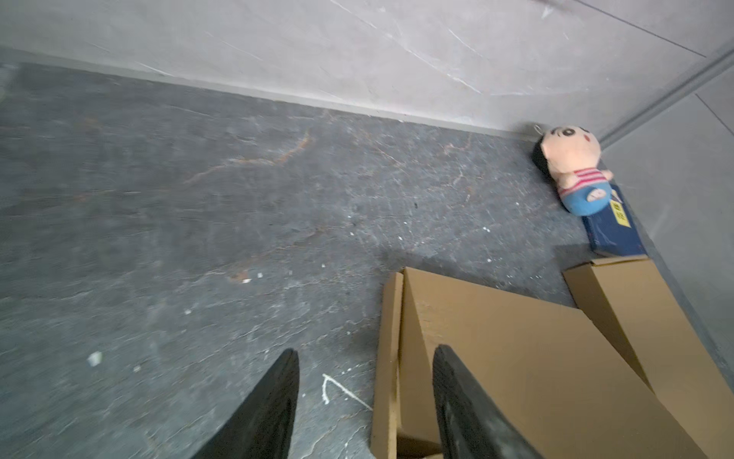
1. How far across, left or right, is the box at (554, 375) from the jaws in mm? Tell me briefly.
About 185 mm right.
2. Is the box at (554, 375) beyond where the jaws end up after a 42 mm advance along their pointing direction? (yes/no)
yes
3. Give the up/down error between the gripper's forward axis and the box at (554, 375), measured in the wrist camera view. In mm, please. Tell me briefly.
Estimate: 152 mm down.
